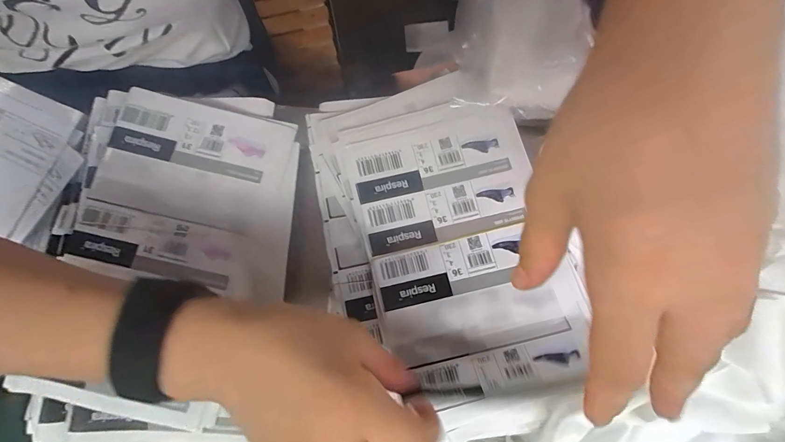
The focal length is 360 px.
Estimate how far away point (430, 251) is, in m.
0.263
